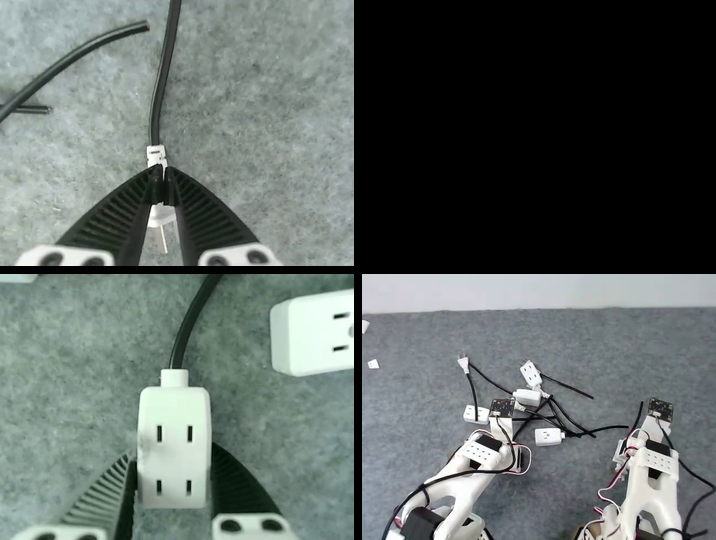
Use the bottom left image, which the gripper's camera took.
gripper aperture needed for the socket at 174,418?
2.9cm.
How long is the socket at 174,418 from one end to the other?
5.4cm.
